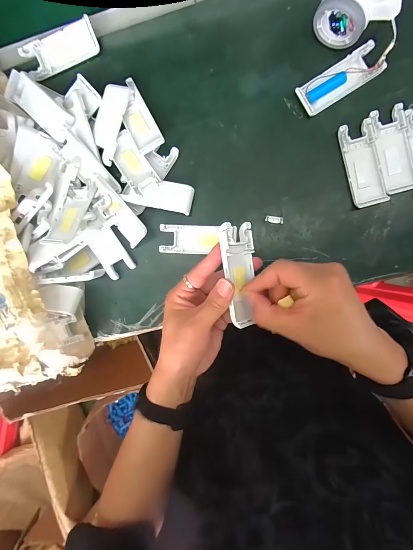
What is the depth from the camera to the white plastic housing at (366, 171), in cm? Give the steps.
Edges: (345, 125), (369, 206)
Actual size across the view: about 10.7 cm
Apparent size = sqrt((369 - 345)^2 + (206 - 125)^2) = 84 px
Focal length: about 270 px
Depth = focal length * actual size / apparent size = 270 * 10.7 / 84 = 34.4 cm
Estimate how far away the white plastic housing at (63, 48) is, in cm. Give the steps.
Edges: (29, 73), (97, 39)
Actual size across the view: about 10.1 cm
Apparent size = sqrt((97 - 29)^2 + (73 - 39)^2) = 76 px
Depth = focal length * actual size / apparent size = 270 * 10.1 / 76 = 35.9 cm
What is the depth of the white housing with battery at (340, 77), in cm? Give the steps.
Edges: (306, 111), (385, 60)
Actual size across the view: about 11.6 cm
Apparent size = sqrt((385 - 306)^2 + (111 - 60)^2) = 94 px
Depth = focal length * actual size / apparent size = 270 * 11.6 / 94 = 33.3 cm
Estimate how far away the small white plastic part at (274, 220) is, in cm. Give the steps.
Edges: (264, 219), (283, 221)
Actual size across the view: about 2.6 cm
Apparent size = sqrt((283 - 264)^2 + (221 - 219)^2) = 19 px
Depth = focal length * actual size / apparent size = 270 * 2.6 / 19 = 36.9 cm
